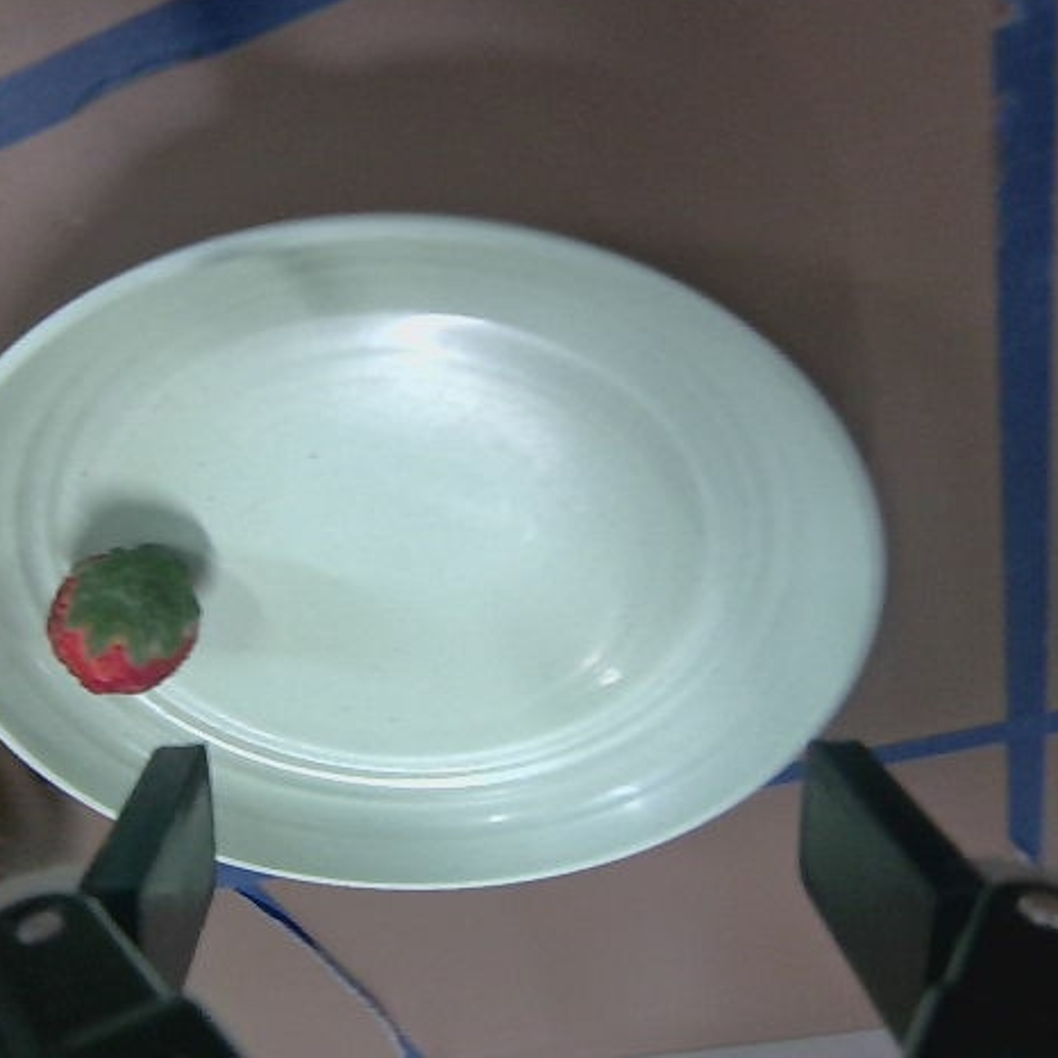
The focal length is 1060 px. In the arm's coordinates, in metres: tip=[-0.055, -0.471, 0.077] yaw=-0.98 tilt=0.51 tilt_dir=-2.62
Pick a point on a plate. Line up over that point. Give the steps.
Plate: at (530, 534)
Where the gripper would land: (503, 464)
Gap right in the image ≈ 0.006 m
Gap up in the image ≈ -0.020 m
Image right, in the arm's axes = (cos(yaw), sin(yaw)) = (cos(-0.98), sin(-0.98)) = (0.557, -0.830)
Image up, in the arm's axes = (-sin(yaw), cos(yaw)) = (0.830, 0.557)
Move = gap right × image right + gap up × image up = 0.006 × (0.557, -0.830) + (-0.020) × (0.830, 0.557) = (-0.013, -0.016) m
Target = tip + move = (-0.055, -0.471) + (-0.013, -0.016) = (-0.068, -0.487) m
Length of the move = √((-0.013)² + (-0.016)²) = 0.021 m
Lined up already (within 0.02 m)? 0.021 ≥ 0.02, so no
